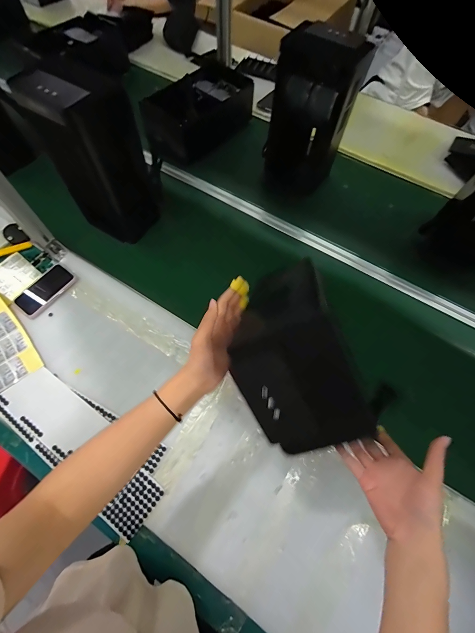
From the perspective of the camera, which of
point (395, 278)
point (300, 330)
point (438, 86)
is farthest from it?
point (438, 86)

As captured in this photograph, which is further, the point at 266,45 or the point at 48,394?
the point at 266,45

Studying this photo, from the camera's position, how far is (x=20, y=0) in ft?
4.219

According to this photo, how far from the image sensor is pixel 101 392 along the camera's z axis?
639 millimetres

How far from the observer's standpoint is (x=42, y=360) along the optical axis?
651 mm

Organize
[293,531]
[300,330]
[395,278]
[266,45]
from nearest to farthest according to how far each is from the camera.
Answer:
[300,330] → [293,531] → [395,278] → [266,45]

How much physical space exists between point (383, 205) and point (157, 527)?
1043 millimetres

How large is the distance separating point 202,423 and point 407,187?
35.24 inches

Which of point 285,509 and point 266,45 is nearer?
point 285,509

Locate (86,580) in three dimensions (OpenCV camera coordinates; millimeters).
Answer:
(-231, 403, 431)

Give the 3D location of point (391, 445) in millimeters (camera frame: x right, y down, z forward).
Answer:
(221, 186, 406)

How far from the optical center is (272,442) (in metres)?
0.389

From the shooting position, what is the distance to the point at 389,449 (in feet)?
1.328

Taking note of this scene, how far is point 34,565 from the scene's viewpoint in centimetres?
25.5

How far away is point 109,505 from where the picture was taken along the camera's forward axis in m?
0.549

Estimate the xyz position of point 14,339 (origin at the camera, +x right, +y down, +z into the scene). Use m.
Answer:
(-0.523, 0.055, 0.661)

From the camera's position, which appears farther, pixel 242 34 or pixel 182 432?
pixel 242 34

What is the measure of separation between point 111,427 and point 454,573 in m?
0.813

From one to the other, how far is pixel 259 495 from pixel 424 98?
154.3cm

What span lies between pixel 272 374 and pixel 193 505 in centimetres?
38.1

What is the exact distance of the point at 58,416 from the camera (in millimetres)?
615

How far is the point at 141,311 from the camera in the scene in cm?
69.4

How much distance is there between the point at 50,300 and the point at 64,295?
0.035m
